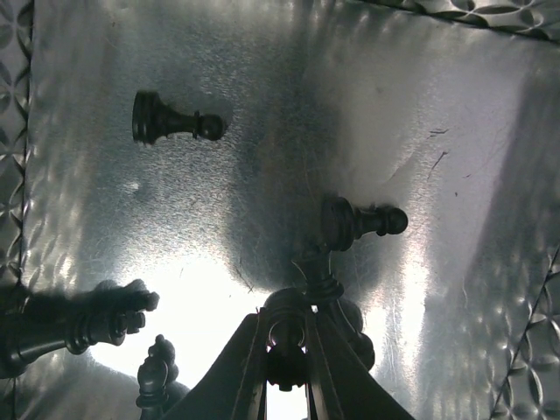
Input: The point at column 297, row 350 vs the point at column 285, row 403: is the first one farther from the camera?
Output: No
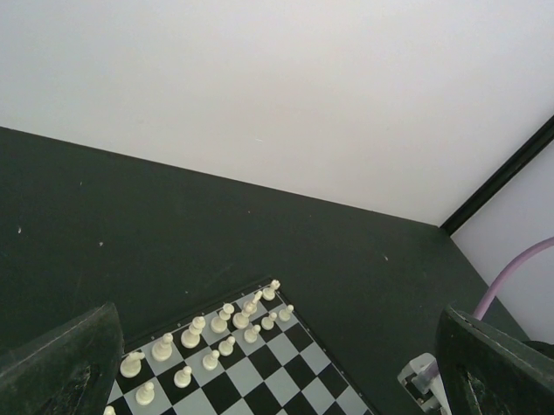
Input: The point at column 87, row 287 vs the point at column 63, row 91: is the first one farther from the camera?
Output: No
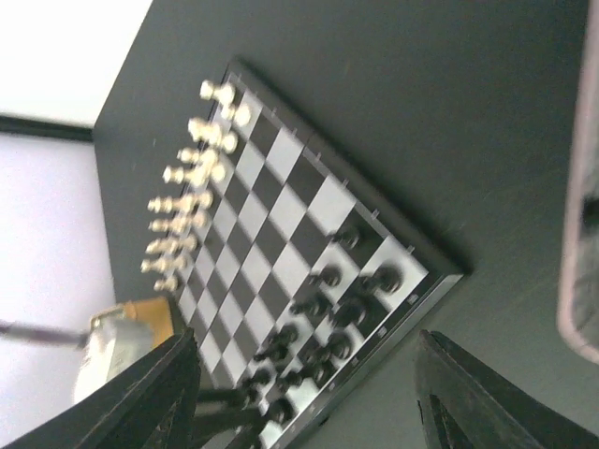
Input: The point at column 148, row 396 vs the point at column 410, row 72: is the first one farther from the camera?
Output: No
